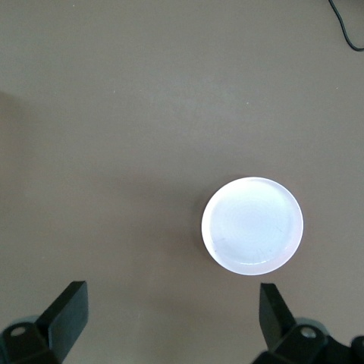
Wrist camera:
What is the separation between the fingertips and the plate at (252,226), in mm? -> From the end effector fingertips to the plate at (252,226) it is 406 millimetres.
